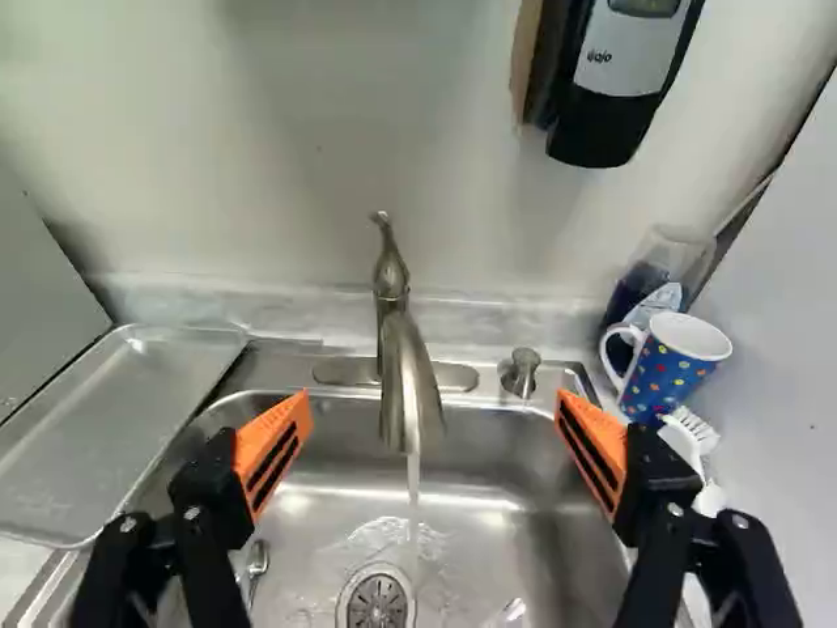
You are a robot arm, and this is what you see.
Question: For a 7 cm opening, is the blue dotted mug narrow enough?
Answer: nope

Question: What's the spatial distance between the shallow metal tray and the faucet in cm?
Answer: 45.0 cm

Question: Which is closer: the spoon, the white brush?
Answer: the white brush

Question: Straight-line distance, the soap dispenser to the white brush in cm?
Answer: 39.4 cm

